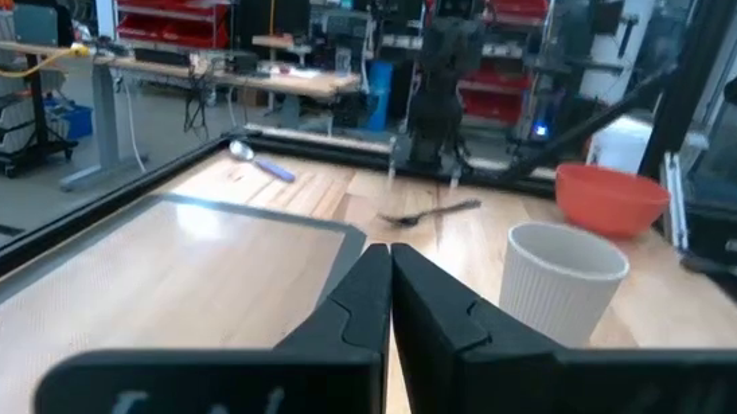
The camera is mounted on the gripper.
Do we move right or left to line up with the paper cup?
Right
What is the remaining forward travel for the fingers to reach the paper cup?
Approximately 17cm
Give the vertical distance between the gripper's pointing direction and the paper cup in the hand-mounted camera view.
Down 12cm
